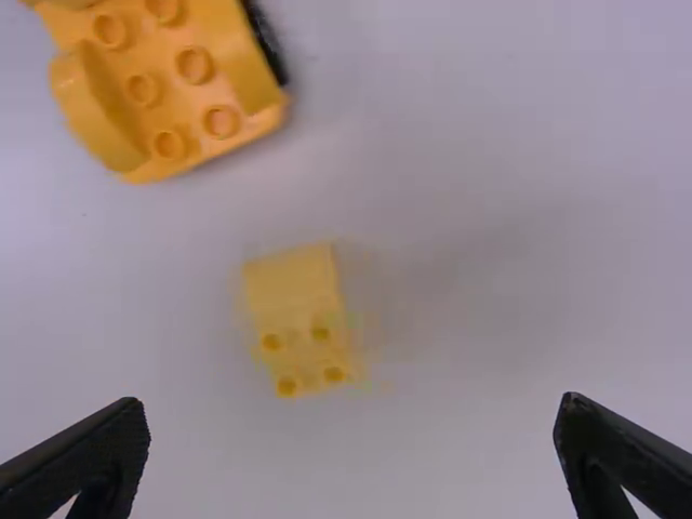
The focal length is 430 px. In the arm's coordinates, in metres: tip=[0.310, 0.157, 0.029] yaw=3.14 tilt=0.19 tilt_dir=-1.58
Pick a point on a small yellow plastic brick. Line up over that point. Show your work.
Small yellow plastic brick: at (294, 318)
Spot straight below the gripper: (350, 332)
Gap right in the image ≈ -0.018 m
Gap up in the image ≈ 0.006 m
Image right, in the arm's axes = (cos(yaw), sin(yaw)) = (cos(3.14), sin(3.14)) = (-1.000, 0.002)
Image up, in the arm's axes = (-sin(yaw), cos(yaw)) = (-0.002, -1.000)
Move = gap right * image right + gap up * image up = -0.018 * (-1.000, 0.002) + 0.006 * (-0.002, -1.000) = (0.018, -0.006) m
Target = tip + move = (0.310, 0.157) + (0.018, -0.006) = (0.328, 0.151) m
Length of the move = sqrt(0.018^2 + (-0.006)^2) = 0.019 m
Lined up before moving (within 0.02 m)? 0.019 < 0.02, so yes
